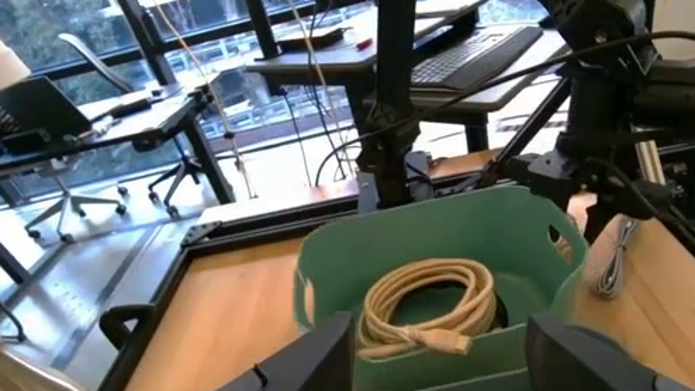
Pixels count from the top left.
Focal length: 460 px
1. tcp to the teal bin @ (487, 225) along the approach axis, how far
~40.8 cm
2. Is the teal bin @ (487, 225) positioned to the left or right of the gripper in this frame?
right
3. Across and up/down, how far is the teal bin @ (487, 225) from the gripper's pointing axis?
right 9.3 cm and down 9.4 cm
